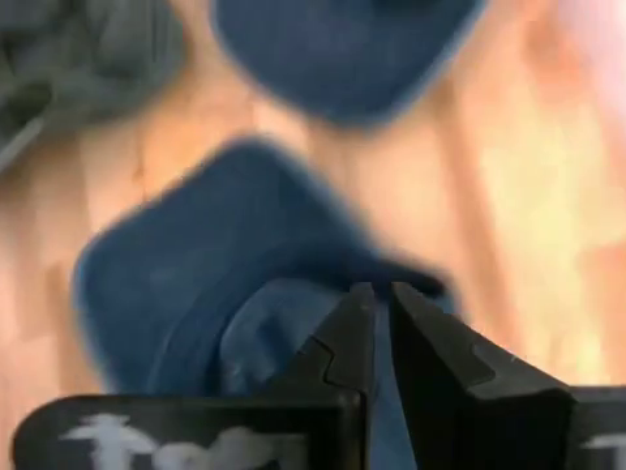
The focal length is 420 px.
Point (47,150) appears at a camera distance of 32 centimetres.
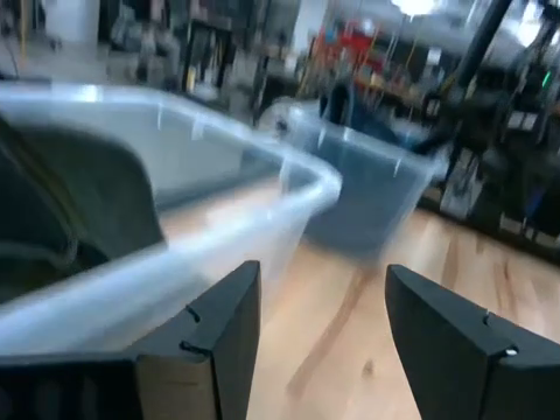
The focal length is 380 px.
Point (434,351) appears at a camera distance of 8 centimetres.
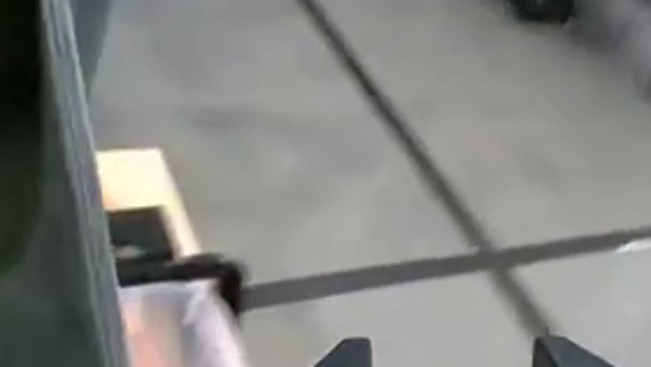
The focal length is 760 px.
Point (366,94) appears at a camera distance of 267 centimetres.
